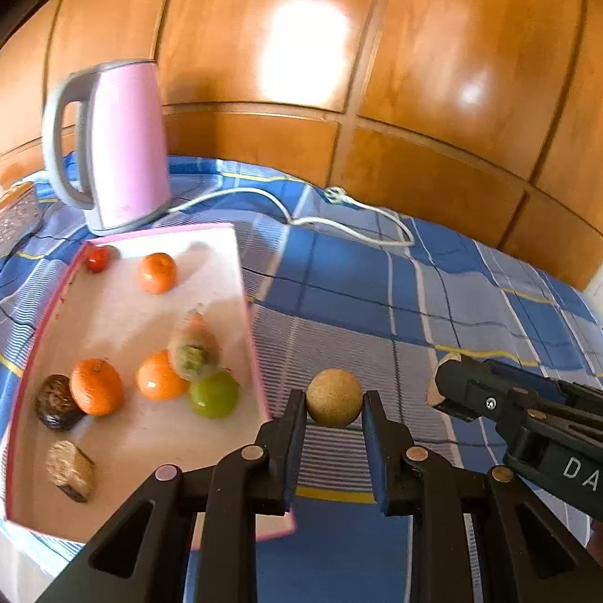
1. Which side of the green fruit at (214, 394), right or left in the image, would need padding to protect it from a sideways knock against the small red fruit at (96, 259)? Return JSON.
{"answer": "left"}
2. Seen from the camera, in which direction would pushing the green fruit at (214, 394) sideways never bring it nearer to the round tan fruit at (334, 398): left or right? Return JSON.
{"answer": "left"}
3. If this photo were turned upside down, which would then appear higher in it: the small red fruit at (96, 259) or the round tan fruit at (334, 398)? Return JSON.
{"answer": "the round tan fruit"}
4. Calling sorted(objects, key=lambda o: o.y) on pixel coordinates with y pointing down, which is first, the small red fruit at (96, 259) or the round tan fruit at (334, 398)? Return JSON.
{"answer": "the small red fruit"}
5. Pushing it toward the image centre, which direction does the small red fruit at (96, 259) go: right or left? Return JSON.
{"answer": "right"}
